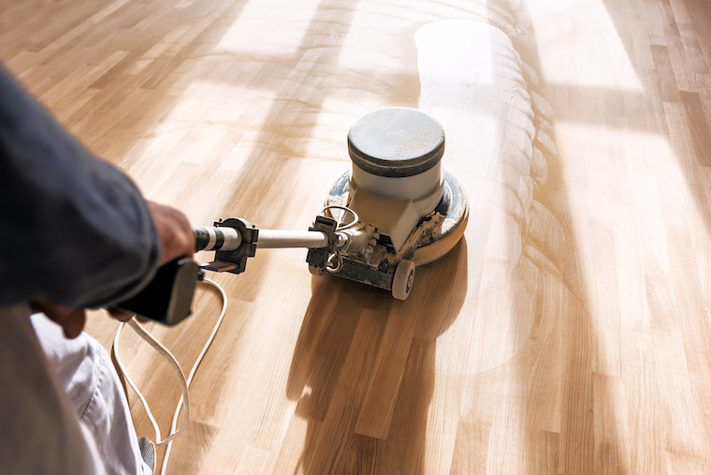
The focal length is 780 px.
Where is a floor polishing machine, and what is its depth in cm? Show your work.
Pixel: (350, 220)
Edge pixels: (123, 307), (451, 175)
Span in pixels = √((451 − 123)² + (307 − 175)²) = 354 px
Real span ≈ 89.2 cm
Distance from the camera = focal length × real span / span in pixels = 780 × 89.2 / 354 = 196.5 cm
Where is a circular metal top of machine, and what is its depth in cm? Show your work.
Pixel: (396, 142)
Edge pixels: (348, 143), (443, 141)
Span in pixels = √((443 − 348)² + (143 − 141)²) = 95 px
Real span ≈ 23.8 cm
Distance from the camera = focal length × real span / span in pixels = 780 × 23.8 / 95 = 195.4 cm
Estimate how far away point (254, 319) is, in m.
2.094
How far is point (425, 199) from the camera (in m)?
2.037
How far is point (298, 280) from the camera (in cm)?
221.0
